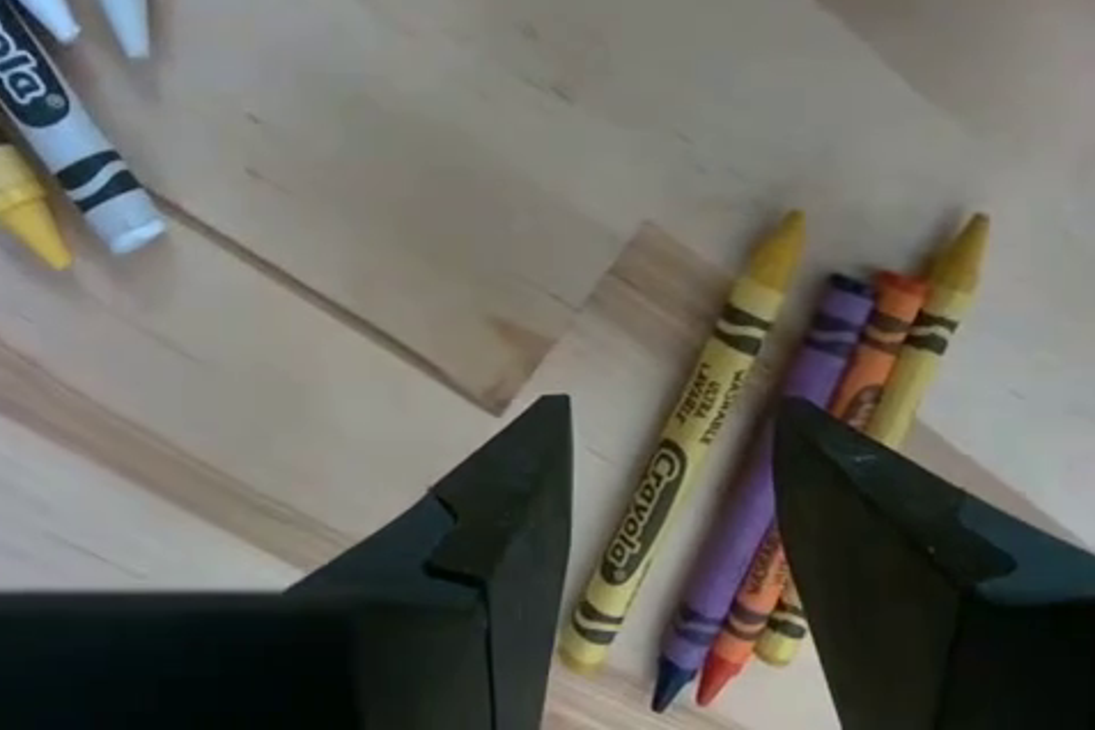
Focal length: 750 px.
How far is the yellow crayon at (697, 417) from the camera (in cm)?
13.7
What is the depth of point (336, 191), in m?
0.118
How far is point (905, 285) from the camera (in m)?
0.129
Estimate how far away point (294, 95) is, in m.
0.113
